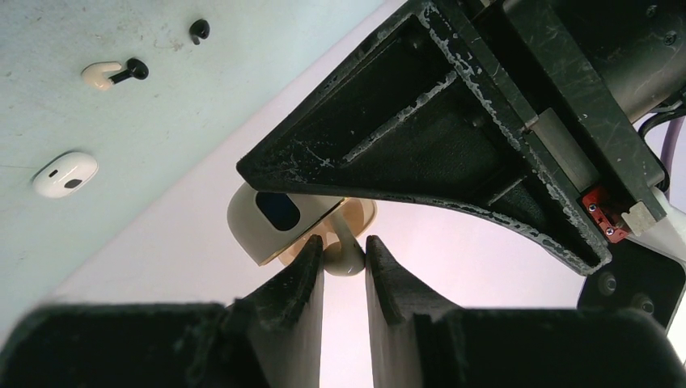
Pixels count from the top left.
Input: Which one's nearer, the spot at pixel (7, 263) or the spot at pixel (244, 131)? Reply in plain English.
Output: The spot at pixel (7, 263) is closer.
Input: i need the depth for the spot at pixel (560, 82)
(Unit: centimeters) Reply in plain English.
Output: 9.3cm from the camera.
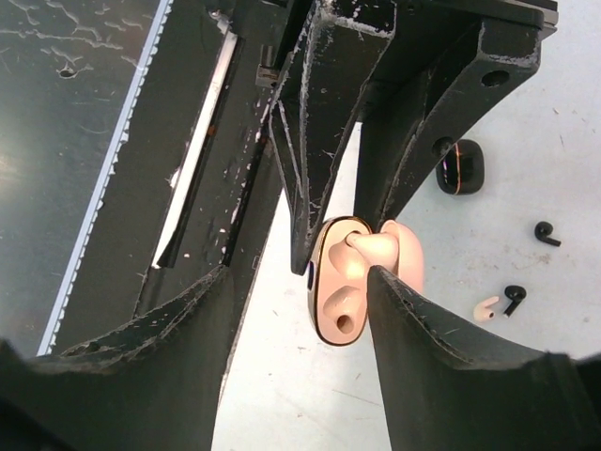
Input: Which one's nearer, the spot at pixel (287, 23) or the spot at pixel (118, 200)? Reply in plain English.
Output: The spot at pixel (287, 23) is closer.
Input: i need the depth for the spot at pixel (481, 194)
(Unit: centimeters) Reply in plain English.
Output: 39.6cm from the camera.
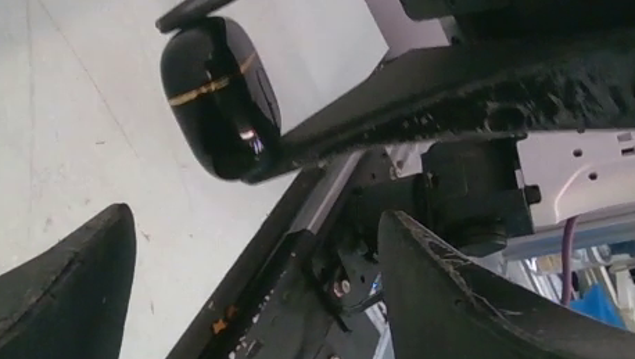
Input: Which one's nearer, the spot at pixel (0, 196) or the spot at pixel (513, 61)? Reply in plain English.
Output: The spot at pixel (513, 61) is closer.
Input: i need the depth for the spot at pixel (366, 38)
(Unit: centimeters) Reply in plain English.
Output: 67.1cm from the camera.
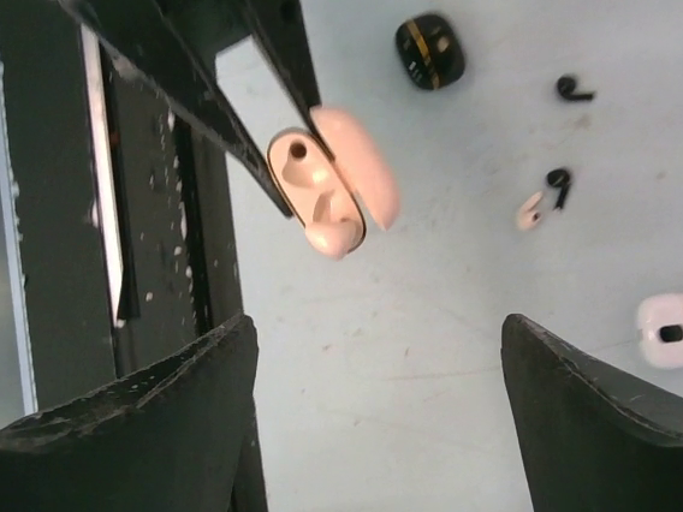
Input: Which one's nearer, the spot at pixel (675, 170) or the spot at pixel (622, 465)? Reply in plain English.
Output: The spot at pixel (622, 465) is closer.
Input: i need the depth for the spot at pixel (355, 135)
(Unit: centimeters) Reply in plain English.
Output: 18.9cm from the camera.
